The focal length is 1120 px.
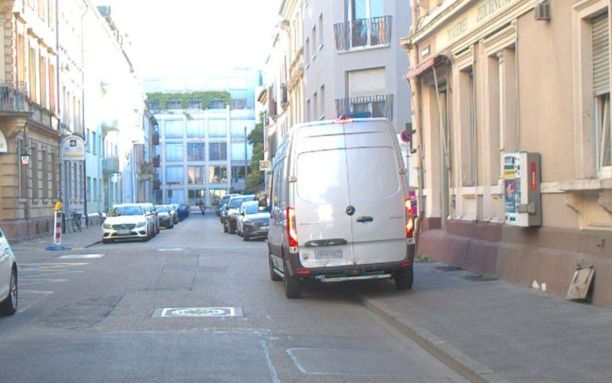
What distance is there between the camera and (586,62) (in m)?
14.8

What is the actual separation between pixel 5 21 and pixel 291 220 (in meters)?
25.5

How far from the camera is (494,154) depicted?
19.7 meters

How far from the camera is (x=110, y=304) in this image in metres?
16.6

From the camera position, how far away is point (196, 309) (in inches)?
613

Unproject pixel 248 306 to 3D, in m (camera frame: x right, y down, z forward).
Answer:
(-0.83, 1.57, 16.06)

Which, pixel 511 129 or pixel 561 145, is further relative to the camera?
pixel 511 129

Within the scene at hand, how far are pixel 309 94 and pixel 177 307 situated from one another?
3622cm

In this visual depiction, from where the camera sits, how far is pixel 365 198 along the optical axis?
17.1 metres

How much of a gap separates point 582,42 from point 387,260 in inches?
171

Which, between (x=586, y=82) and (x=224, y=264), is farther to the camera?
(x=224, y=264)

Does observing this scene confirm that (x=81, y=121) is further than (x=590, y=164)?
Yes

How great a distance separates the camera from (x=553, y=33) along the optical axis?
1595cm

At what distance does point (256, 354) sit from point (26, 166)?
3312 centimetres

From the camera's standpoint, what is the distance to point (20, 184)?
1602 inches

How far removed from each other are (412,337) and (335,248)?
4.40 metres

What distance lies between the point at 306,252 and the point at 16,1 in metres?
25.3

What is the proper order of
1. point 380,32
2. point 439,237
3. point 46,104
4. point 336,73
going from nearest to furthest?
point 439,237 < point 336,73 < point 380,32 < point 46,104

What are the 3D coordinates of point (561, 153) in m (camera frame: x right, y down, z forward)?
(3.50, -0.49, 15.71)

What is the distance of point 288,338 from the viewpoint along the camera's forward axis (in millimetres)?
12143

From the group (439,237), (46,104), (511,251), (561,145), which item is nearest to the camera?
(561,145)

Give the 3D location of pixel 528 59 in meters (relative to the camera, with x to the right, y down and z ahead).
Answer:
(3.34, -1.89, 17.19)

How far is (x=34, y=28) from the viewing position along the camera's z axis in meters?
45.6
